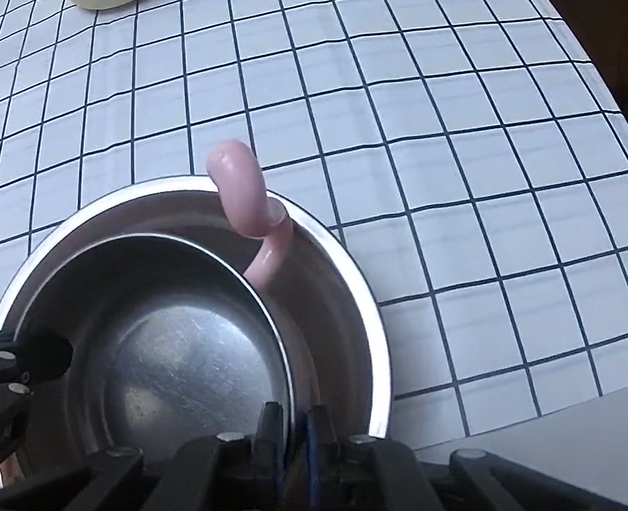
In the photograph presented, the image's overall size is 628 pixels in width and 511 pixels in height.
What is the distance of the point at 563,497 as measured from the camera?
6.9 cm

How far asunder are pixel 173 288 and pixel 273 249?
0.140 ft

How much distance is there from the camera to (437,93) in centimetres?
31.1

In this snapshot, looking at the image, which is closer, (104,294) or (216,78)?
(104,294)

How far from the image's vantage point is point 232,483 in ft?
0.29

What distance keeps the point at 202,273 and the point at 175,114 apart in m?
0.19

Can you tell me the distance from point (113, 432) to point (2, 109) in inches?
12.34

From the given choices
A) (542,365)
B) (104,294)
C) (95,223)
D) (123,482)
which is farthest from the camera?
(542,365)

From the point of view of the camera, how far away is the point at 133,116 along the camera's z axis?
326 millimetres

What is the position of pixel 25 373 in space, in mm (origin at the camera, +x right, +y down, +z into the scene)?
(-101, 40, 153)

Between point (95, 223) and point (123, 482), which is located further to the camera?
point (95, 223)

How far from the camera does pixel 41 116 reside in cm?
33.9

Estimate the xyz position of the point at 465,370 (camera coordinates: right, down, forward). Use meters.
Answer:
(0.076, 0.056, 0.241)

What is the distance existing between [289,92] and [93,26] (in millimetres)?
202

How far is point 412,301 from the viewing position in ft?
0.84

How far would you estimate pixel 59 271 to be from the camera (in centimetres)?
16.7

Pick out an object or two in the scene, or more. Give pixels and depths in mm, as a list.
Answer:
- larger bowl (343, 297): 192 mm

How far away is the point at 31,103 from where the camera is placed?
1.138 feet
